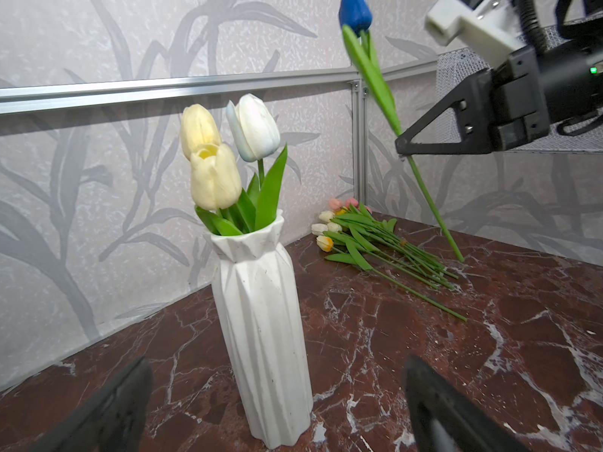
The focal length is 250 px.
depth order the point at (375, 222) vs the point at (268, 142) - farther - the point at (375, 222)
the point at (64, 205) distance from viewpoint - 40 cm
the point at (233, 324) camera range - 22 cm
